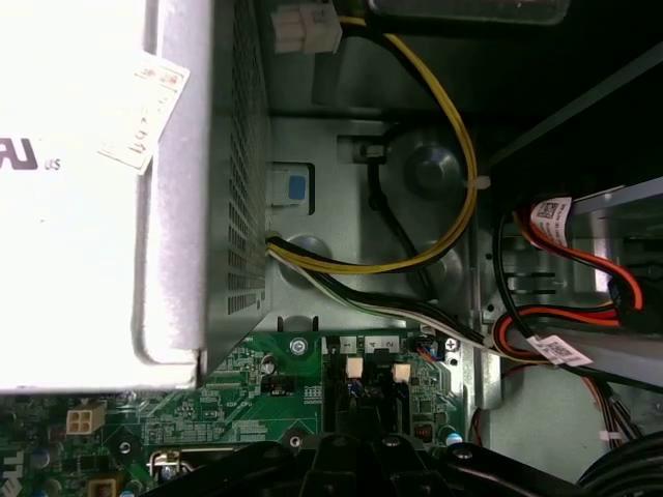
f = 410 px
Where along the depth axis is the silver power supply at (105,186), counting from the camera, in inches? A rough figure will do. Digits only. 2
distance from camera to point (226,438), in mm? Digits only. 185
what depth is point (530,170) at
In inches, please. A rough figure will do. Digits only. 6
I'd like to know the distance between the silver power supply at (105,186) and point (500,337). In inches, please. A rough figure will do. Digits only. 7
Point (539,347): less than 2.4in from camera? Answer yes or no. No.
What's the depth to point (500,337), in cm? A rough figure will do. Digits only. 18
